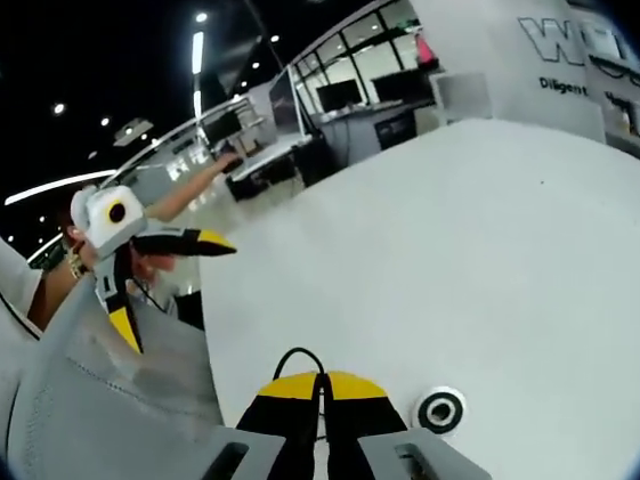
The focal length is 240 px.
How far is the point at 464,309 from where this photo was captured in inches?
7.47

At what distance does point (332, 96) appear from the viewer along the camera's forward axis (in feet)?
7.89

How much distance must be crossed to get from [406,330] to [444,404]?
87 millimetres

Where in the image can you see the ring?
(299, 359)

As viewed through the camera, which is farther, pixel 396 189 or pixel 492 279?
pixel 396 189

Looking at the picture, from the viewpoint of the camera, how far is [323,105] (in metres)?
2.47

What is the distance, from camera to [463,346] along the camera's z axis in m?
0.16

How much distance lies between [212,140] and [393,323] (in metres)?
3.77

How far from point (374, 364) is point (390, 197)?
31.7cm

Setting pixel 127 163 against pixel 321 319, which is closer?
pixel 321 319

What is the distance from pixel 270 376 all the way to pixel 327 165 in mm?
2631

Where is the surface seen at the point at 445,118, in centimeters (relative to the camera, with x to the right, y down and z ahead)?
(91.5, -91.4, 143.8)

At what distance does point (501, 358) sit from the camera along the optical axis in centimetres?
13.5

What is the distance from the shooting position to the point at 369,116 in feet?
6.13

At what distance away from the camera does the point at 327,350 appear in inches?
8.32

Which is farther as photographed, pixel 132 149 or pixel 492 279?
pixel 132 149

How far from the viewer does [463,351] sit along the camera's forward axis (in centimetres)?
15.8

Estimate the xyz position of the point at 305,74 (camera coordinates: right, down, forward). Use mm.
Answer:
(-317, -3495, 4204)
